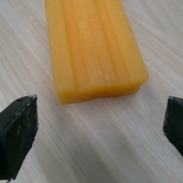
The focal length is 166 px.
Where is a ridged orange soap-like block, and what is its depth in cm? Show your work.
Position in the image: (94, 49)
Edges: (50, 52), (136, 41)
Span in pixels = √((136 − 50)² + (52 − 41)²) = 87 px
True span ≈ 7.1 cm
Distance = focal length × true span / span in pixels = 166 × 7.1 / 87 = 13.5 cm
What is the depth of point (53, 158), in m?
0.129
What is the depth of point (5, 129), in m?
0.061
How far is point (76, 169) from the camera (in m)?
0.126
